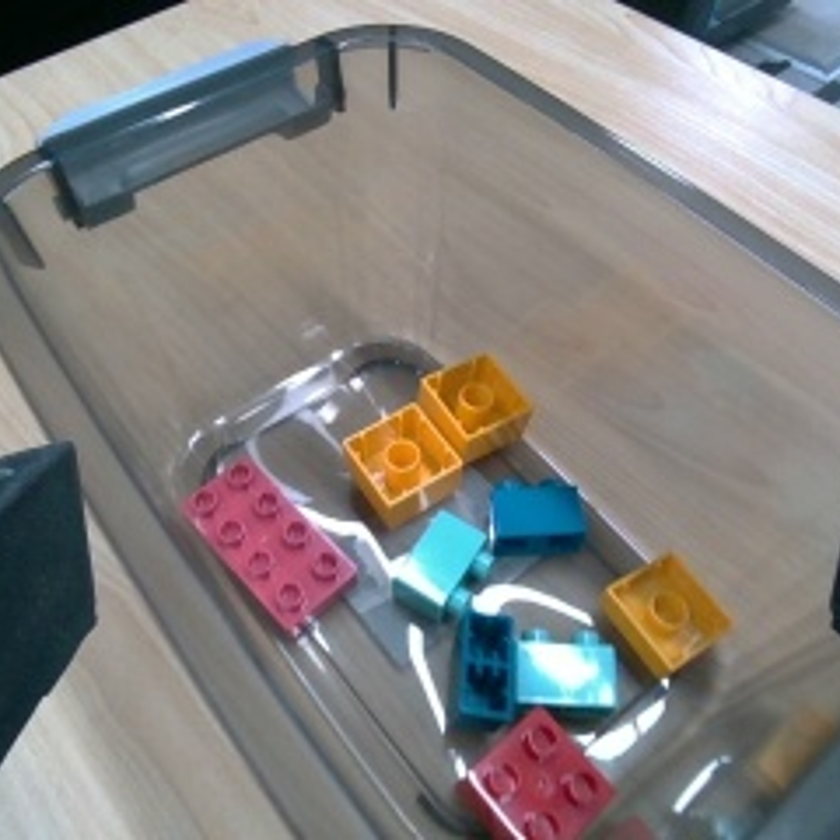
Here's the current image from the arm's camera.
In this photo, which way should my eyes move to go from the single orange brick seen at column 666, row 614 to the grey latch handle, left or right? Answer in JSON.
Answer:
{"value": "left"}
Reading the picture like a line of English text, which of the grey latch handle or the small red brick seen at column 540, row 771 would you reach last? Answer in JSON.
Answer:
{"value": "the small red brick"}
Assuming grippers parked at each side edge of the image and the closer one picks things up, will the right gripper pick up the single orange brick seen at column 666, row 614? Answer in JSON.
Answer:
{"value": "yes"}
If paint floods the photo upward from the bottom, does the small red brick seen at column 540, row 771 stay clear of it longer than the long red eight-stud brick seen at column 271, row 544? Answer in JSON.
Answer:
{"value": "no"}
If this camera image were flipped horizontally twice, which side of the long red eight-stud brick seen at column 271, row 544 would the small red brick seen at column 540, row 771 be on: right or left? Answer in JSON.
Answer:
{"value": "right"}
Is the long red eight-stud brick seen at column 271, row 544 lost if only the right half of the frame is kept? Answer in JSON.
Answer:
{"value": "yes"}
